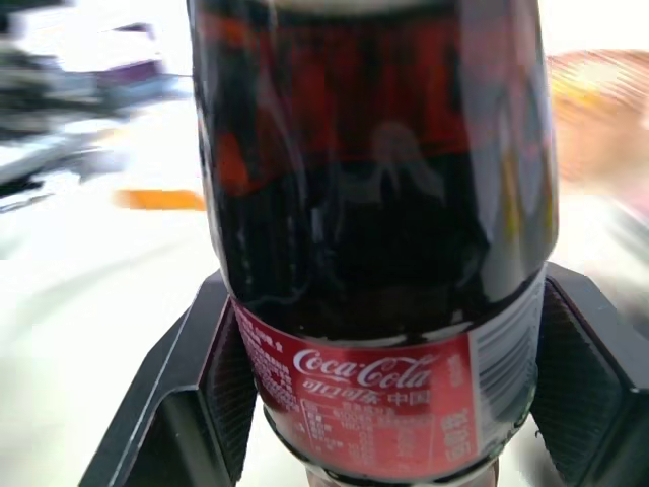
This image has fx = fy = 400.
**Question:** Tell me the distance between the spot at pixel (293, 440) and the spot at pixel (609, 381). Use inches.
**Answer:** 1.9 inches

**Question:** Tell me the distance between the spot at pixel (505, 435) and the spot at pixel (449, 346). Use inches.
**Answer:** 1.0 inches

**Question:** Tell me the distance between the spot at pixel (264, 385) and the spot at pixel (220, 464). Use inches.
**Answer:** 0.6 inches

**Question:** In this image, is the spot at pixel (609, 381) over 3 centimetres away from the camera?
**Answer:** Yep

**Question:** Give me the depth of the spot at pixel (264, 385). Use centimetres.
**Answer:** 6.4 centimetres

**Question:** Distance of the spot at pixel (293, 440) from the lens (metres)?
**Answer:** 0.064 metres

